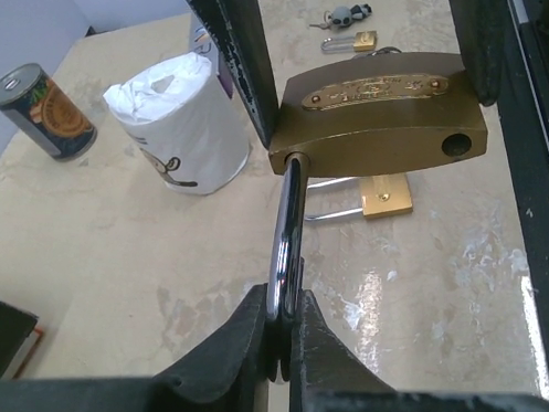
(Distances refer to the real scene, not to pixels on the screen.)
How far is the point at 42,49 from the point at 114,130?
0.964 ft

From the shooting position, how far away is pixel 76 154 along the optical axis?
616 millimetres

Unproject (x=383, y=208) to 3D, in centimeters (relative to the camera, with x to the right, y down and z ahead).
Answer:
(10.0, 0.2, 38.7)

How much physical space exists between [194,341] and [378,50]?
407mm

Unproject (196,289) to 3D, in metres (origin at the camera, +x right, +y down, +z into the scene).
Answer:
(-0.075, 0.081, 0.418)

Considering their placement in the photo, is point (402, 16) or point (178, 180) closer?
point (178, 180)

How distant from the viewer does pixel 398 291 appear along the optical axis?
34.8 centimetres

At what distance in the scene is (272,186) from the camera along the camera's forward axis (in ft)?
1.523

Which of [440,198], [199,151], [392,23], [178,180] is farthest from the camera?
[392,23]

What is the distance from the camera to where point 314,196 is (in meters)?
0.438

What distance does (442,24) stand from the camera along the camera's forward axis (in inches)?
20.97

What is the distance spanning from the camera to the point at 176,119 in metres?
0.415

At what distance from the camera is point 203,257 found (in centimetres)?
43.8

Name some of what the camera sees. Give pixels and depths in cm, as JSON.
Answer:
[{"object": "shackle", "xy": [287, 234], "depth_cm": 12.4}]

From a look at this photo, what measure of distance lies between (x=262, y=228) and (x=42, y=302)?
10.06 inches

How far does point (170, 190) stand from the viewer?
20.28 inches

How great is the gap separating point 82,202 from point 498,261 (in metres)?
0.480
